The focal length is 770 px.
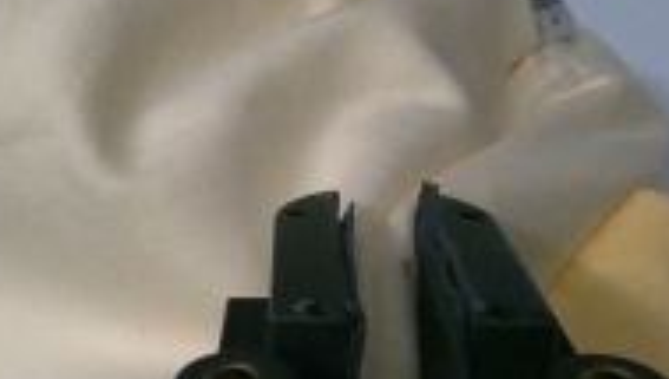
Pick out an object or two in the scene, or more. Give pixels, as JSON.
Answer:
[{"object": "white label", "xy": [543, 5]}]

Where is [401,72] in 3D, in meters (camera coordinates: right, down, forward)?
(0.011, -0.019, 0.124)

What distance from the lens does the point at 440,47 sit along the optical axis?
12.7 cm

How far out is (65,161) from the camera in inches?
5.11

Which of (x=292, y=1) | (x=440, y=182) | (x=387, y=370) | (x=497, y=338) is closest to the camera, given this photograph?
(x=497, y=338)

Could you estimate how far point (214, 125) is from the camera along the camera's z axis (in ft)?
0.401

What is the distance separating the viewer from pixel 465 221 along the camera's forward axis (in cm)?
9.4

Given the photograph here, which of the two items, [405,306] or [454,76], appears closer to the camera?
[405,306]

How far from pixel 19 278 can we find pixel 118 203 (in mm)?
36

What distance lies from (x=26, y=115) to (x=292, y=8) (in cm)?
5.3

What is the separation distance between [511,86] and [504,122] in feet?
0.039

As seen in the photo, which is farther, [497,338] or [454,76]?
[454,76]

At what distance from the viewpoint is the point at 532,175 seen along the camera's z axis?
11.2 centimetres

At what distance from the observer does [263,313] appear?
0.085 m

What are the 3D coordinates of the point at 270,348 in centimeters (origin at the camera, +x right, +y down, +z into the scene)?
(-0.6, 1.5, 7.4)

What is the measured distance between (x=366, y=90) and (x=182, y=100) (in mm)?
32

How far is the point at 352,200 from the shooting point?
0.111m

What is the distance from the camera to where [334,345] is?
7.4cm
